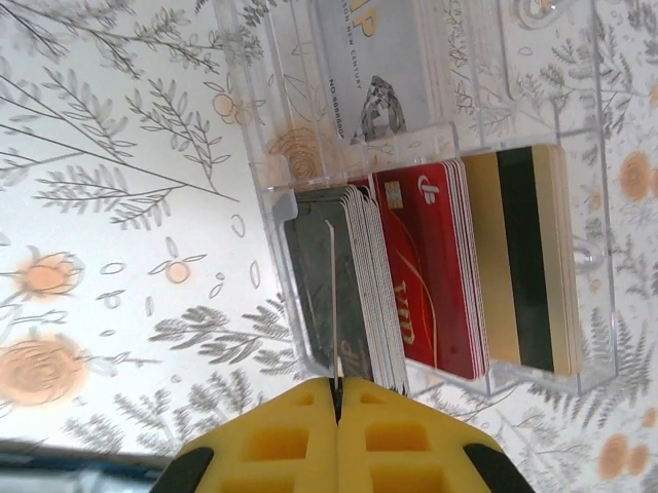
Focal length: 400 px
The camera depth at the point at x=524, y=177 is 13.9 cm.
The distance between the camera and the point at x=98, y=113 comes out to 15.9 cm.
Taking depth into account, the point at x=490, y=224 and the point at x=440, y=82 are 5.5 cm apart.
Relative to the camera, the point at x=208, y=180 sits at a depth of 18.0 cm.
In the real scene, the point at x=208, y=180 and the point at x=98, y=113 are separated by 4.9 cm, point to point.
In this image, the point at x=353, y=354 is behind the point at x=440, y=82 by roughly 3.0 cm.
In camera coordinates, the point at x=524, y=74 has a depth of 25.7 cm.
